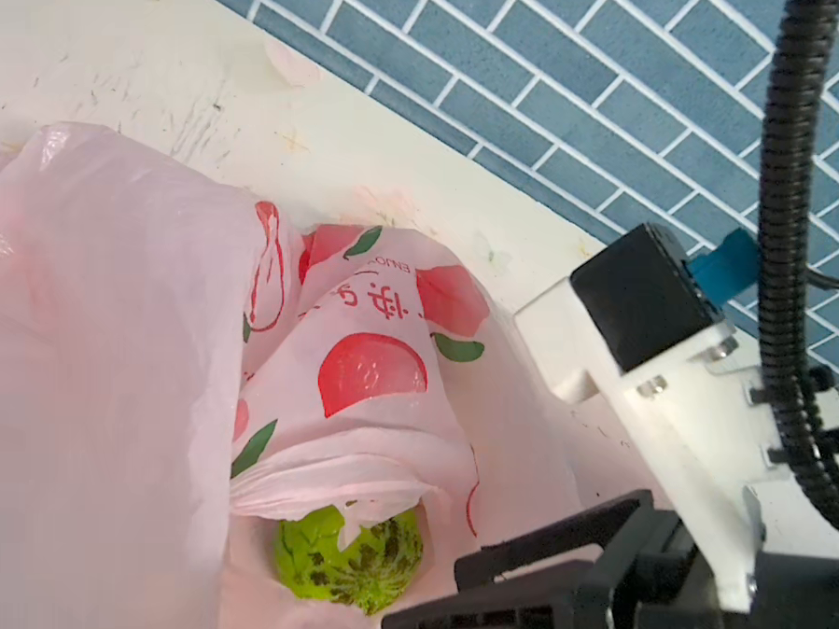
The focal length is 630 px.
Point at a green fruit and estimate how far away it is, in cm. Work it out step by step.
Location: (361, 574)
Opposite edges: (275, 556), (419, 563)
Apparent span = sqrt((419 - 275)**2 + (563 - 556)**2) = 144 px
Actual span ~ 6.5 cm
Depth = focal length * actual span / apparent span = 630 * 6.5 / 144 = 28.4 cm
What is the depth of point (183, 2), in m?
0.509
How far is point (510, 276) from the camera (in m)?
0.551
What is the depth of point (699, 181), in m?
0.644
